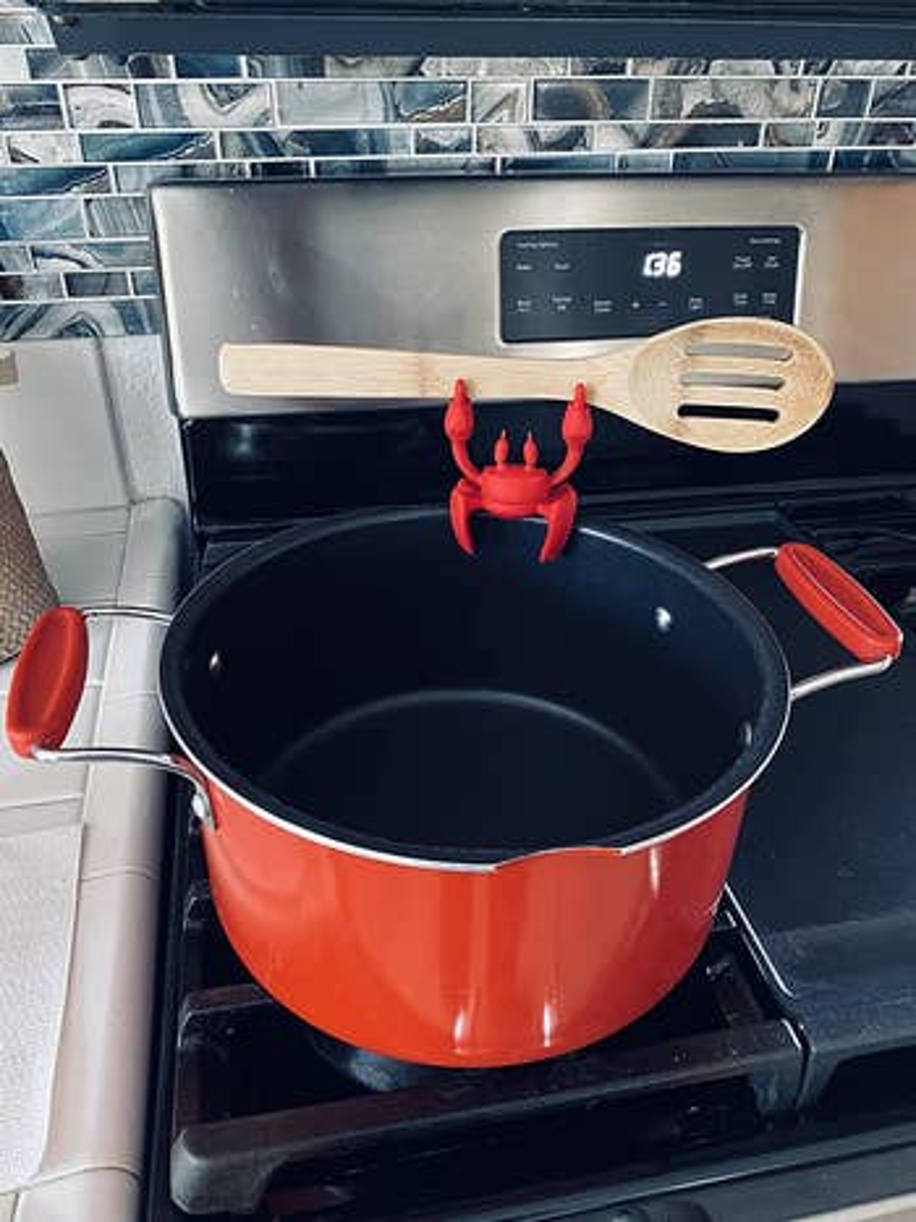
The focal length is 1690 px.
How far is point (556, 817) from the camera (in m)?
0.767
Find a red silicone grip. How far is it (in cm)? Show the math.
Position in the image: (838, 603)
Endpoints: (781, 548), (898, 655)
Apparent size = sqrt((898 - 781)**2 + (655 - 548)**2) = 159 px
Real size ~ 6.9 cm
Distance from the camera = focal length * real size / apparent size = 1690 * 6.9 / 159 = 73.3 cm
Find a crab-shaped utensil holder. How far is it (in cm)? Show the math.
Position in the image: (516, 477)
Endpoints: (459, 467), (574, 490)
Apparent size = sqrt((574 - 459)**2 + (490 - 467)**2) = 117 px
Real size ~ 5.4 cm
Distance from the camera = focal length * real size / apparent size = 1690 * 5.4 / 117 = 78.0 cm
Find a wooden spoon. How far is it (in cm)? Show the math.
Position in the image: (618, 383)
Endpoints: (221, 367), (828, 388)
Apparent size = sqrt((828 - 221)**2 + (388 - 367)**2) = 607 px
Real size ~ 29.2 cm
Distance from the camera = focal length * real size / apparent size = 1690 * 29.2 / 607 = 81.3 cm
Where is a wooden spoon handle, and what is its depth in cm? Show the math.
Position in the image: (391, 372)
Endpoints: (221, 367), (603, 372)
Apparent size = sqrt((603 - 221)**2 + (372 - 367)**2) = 382 px
Real size ~ 17.9 cm
Distance from the camera = focal length * real size / apparent size = 1690 * 17.9 / 382 = 79.2 cm
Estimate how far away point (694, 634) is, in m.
0.764
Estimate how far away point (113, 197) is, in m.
0.906
